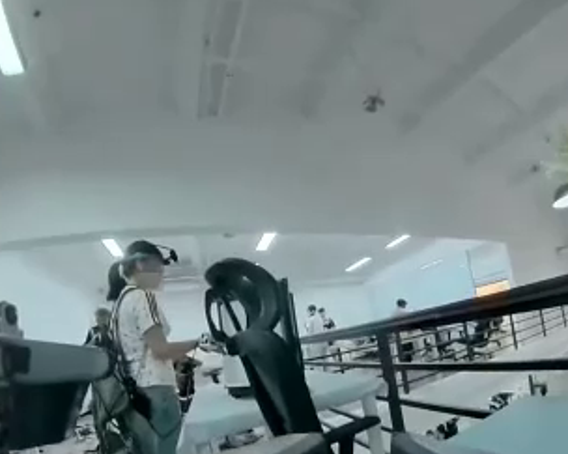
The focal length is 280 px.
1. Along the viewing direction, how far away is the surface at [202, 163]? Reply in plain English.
The surface at [202, 163] sits 3.06 m from the camera.
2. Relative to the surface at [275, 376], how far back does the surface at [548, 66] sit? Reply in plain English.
How much farther the surface at [548, 66] is than the surface at [275, 376] from the camera: 2.07 m.
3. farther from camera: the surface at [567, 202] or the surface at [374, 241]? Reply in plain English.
Measured from the camera, the farther of the surface at [567, 202] and the surface at [374, 241] is the surface at [374, 241].
